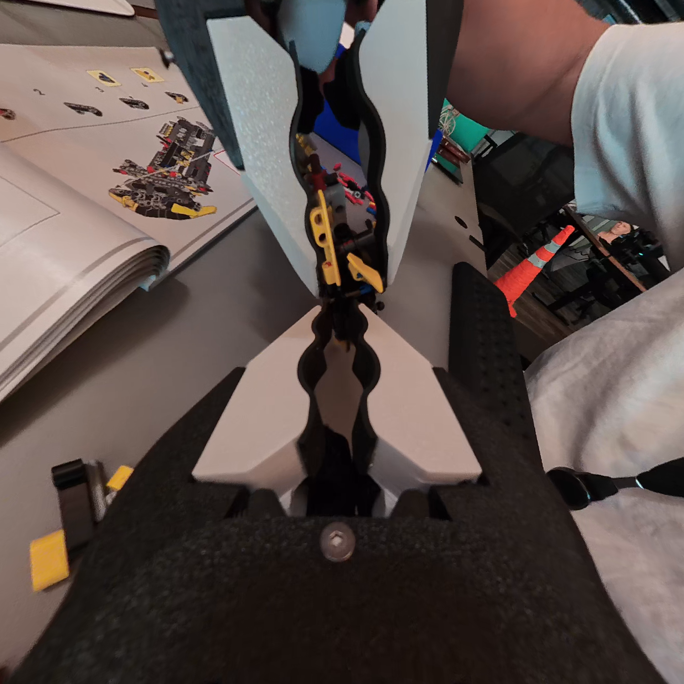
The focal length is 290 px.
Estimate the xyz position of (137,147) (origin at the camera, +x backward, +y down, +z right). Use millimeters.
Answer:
(-220, -149, -156)

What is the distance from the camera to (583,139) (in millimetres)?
291

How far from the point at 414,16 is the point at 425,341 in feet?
0.764

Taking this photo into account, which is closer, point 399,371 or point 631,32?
point 399,371

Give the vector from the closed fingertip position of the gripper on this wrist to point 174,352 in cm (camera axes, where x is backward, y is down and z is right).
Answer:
(-0.5, 2.0, -9.2)

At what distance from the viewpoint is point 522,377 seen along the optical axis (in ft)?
1.042

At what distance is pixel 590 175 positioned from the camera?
310 millimetres

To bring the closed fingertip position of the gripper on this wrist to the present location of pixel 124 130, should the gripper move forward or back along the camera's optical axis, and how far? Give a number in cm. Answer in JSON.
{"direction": "forward", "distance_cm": 6.9}

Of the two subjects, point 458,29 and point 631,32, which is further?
point 631,32

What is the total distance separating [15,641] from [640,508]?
0.339 meters

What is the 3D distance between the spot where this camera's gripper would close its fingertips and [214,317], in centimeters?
8.6

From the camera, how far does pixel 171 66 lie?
12.23 inches

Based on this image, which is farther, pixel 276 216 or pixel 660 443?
pixel 660 443

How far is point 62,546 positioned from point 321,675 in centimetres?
11.3

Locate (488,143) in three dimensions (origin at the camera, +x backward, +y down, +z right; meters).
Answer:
(-4.176, -2.890, 2.133)

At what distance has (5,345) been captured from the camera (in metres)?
0.105

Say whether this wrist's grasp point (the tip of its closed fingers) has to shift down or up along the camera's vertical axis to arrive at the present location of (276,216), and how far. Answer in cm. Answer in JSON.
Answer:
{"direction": "up", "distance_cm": 3.8}

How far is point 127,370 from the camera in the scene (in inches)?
5.56

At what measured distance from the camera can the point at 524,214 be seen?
102.6cm

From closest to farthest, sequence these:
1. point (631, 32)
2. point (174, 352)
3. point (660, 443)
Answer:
point (174, 352)
point (660, 443)
point (631, 32)

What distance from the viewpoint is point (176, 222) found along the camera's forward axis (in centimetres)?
20.0

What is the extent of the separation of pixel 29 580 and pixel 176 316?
0.120 meters

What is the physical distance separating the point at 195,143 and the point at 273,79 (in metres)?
0.217

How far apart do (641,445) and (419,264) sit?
0.275 meters

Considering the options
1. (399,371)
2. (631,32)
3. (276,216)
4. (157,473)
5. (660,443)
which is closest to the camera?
(157,473)

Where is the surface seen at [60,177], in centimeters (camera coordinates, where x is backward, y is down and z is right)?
(-17.0, -9.7, -16.7)

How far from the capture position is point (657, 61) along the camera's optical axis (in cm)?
23.5
